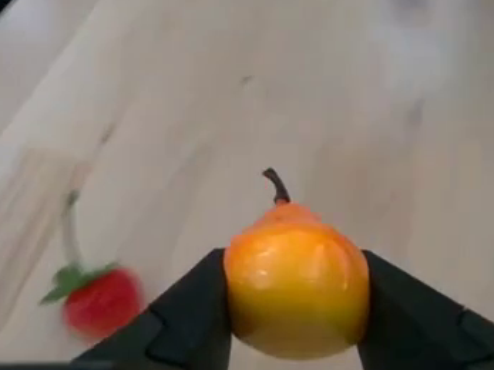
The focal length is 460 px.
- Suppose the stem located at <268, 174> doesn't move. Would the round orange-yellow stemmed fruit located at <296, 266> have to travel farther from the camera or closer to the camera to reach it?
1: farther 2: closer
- 1
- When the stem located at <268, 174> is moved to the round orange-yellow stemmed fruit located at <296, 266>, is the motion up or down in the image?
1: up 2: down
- 2
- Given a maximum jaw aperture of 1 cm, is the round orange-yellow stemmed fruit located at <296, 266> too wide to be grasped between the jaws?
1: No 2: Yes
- 2
